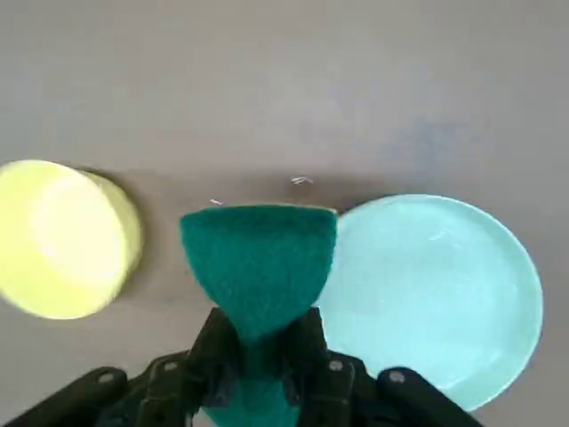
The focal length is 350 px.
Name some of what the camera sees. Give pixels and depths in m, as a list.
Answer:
- bare tabletop (284, 80): 0.254 m
- IKEA plate (436, 294): 0.269 m
- small yellow dish (67, 238): 0.290 m
- sponge (259, 268): 0.119 m

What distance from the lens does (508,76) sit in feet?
0.779

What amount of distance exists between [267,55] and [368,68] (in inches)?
2.92

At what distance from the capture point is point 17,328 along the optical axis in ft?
1.059

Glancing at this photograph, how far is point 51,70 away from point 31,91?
25 millimetres

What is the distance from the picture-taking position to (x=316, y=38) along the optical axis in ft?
0.807

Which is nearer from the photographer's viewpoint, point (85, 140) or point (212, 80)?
point (212, 80)

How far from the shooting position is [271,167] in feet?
0.880

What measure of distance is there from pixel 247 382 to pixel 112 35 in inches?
10.61

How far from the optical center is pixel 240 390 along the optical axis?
0.410ft

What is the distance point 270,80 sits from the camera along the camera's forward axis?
25.5 cm

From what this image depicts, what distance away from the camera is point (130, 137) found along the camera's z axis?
10.85 inches

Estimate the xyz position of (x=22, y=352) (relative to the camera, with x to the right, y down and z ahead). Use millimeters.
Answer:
(-254, 130, 328)

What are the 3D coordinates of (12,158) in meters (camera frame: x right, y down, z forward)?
(-0.234, -0.050, 0.290)

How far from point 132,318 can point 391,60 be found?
301 mm

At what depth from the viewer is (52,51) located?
0.880ft

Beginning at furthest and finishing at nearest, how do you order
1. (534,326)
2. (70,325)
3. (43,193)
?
1. (70,325)
2. (43,193)
3. (534,326)
